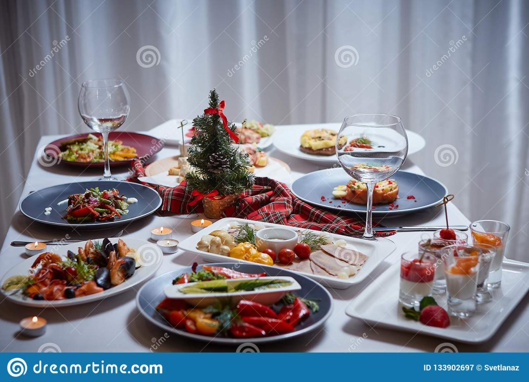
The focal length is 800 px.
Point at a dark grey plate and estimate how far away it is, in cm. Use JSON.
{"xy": [306, 291], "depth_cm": 115.9}
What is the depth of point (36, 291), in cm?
114.7
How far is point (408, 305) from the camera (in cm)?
113.6
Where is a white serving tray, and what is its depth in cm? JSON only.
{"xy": [353, 243], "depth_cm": 132.8}
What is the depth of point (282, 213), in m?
1.46
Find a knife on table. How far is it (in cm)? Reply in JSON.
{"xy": [419, 228], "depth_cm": 141.5}
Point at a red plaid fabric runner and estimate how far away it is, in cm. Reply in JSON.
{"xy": [263, 207], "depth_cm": 148.3}
